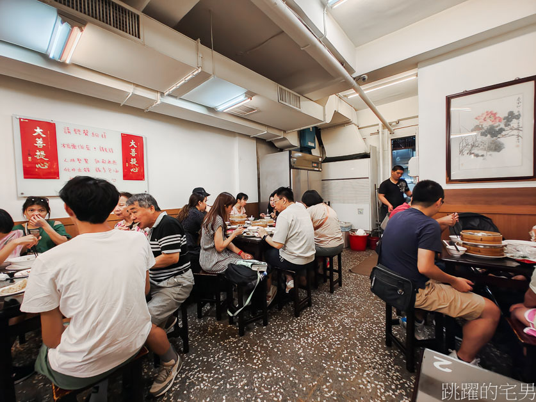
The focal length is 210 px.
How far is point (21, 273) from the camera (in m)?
1.478
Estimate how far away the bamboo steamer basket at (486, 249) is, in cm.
155.6
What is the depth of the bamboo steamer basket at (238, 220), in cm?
347.5
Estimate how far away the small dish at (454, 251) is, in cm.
166.7
